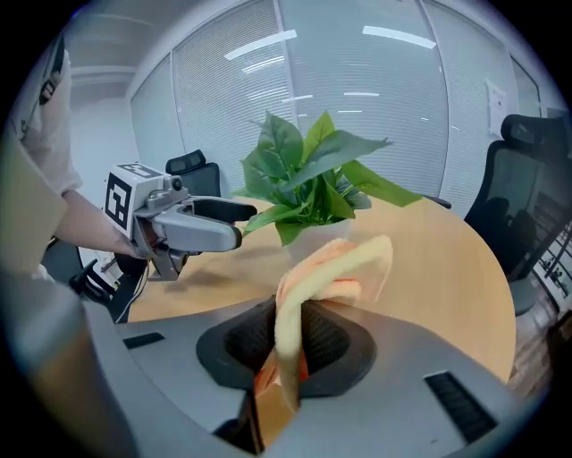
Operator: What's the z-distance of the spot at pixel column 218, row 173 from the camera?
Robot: around 103.8cm
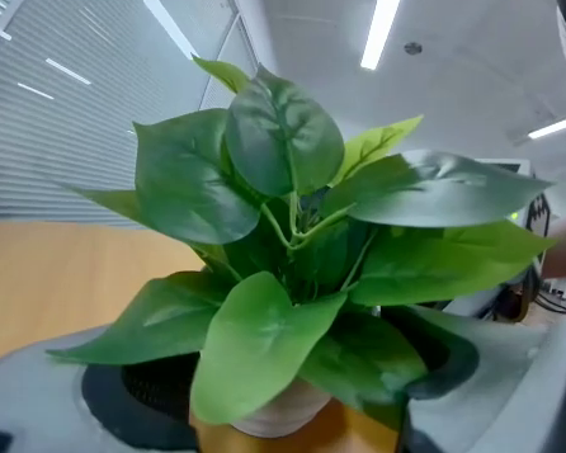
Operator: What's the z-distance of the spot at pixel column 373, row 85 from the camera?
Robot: around 250.1cm
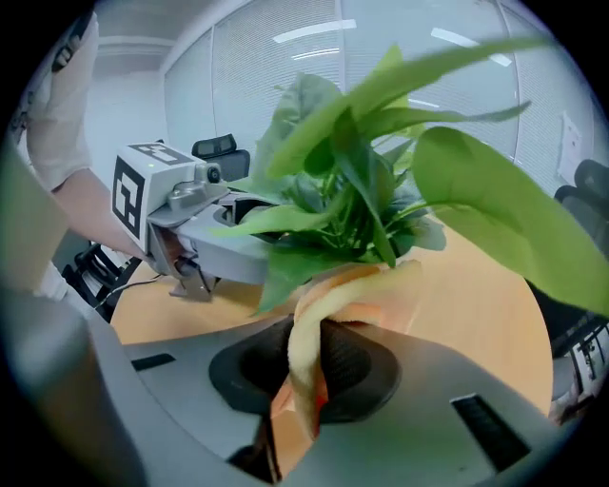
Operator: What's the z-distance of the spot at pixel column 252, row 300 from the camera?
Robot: around 18.6cm
